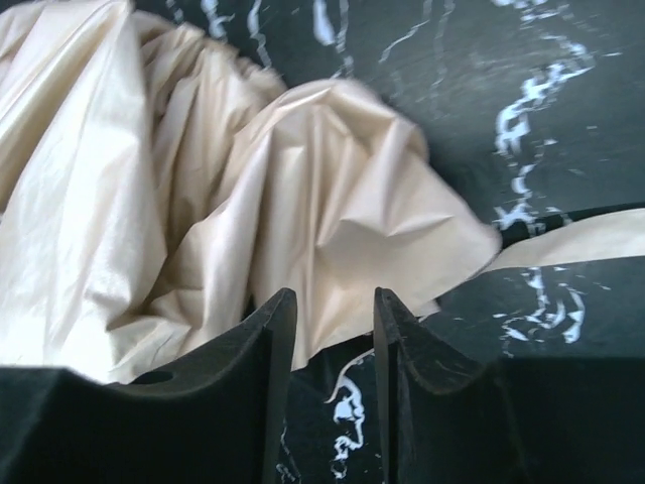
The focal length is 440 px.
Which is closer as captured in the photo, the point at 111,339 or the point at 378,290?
the point at 378,290

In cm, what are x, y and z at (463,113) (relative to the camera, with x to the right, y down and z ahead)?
(8.1, -7.4, 24.6)

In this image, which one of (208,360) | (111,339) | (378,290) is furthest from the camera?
(111,339)

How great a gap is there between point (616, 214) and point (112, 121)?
256 mm

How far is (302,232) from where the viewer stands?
20.3 centimetres

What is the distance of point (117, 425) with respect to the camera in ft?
0.154

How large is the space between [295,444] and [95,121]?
0.271 m

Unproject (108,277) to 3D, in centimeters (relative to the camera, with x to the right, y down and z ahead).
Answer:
(-8.1, 1.4, 17.2)

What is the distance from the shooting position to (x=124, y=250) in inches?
6.89

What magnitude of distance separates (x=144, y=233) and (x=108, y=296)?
2.8 centimetres

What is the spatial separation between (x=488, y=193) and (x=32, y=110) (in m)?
0.234

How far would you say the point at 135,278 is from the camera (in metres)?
0.177

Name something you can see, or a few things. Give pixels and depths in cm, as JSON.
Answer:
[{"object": "fabric", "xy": [230, 201], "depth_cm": 18.6}]

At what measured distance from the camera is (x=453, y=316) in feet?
0.913

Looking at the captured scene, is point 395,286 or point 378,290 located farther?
point 395,286

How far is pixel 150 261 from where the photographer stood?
18.4 centimetres

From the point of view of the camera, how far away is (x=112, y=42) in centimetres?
19.1

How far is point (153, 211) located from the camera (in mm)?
184
